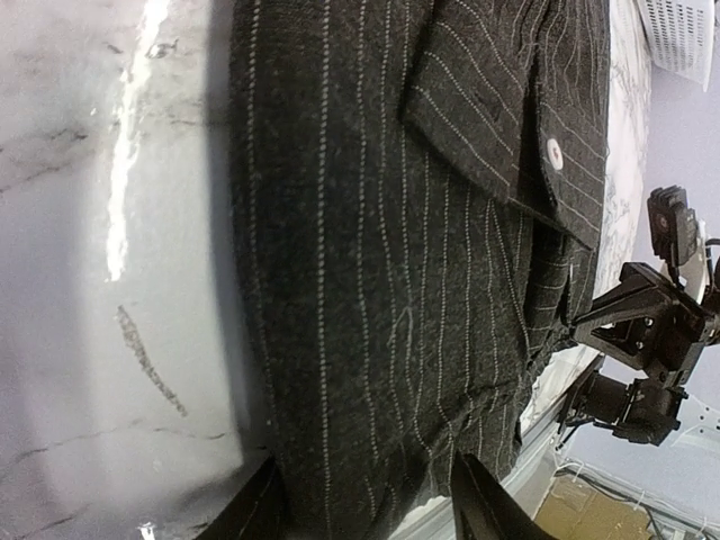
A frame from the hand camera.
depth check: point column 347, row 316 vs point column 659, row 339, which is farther Point column 659, row 339.
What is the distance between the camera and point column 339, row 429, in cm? About 8.3 cm.
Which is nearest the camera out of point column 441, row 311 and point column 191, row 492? Point column 191, row 492.
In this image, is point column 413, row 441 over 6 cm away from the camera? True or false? True.
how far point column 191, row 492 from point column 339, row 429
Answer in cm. About 4.1 cm.
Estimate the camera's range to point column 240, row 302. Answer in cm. About 7.5 cm.
